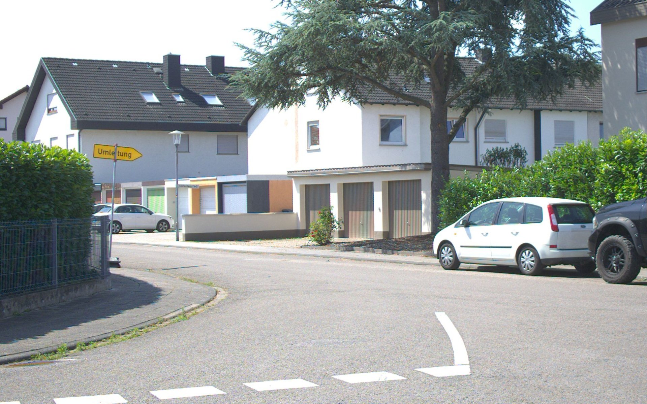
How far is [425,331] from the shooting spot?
13035 millimetres

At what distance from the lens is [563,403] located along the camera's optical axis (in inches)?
322

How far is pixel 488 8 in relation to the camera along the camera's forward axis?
33.4 m

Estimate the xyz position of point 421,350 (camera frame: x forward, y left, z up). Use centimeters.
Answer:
(1137, -99, -149)

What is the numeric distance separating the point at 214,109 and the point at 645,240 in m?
55.4

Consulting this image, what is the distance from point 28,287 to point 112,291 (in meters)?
2.46

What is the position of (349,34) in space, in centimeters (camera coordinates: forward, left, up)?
(3115, -76, 439)

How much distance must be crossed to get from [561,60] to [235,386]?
2965cm

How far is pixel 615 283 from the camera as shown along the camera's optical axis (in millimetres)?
20628

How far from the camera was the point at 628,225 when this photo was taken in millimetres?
20150

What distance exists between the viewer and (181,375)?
33.3 ft

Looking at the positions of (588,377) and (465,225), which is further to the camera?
(465,225)

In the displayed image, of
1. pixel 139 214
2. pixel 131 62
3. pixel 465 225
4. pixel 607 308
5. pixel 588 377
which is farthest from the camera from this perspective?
pixel 131 62

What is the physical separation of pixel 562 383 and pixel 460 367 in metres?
1.12

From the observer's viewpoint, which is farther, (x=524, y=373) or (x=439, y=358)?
(x=439, y=358)

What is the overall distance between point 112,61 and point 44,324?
61532 millimetres

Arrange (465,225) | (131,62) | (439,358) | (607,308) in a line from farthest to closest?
(131,62) > (465,225) > (607,308) > (439,358)

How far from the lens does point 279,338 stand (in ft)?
42.3

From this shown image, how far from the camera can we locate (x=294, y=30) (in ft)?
111

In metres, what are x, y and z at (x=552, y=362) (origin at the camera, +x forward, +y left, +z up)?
(10.32, -2.06, -1.46)

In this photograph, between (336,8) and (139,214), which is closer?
(336,8)

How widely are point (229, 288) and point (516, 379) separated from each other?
494 inches

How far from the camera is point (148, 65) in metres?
75.8
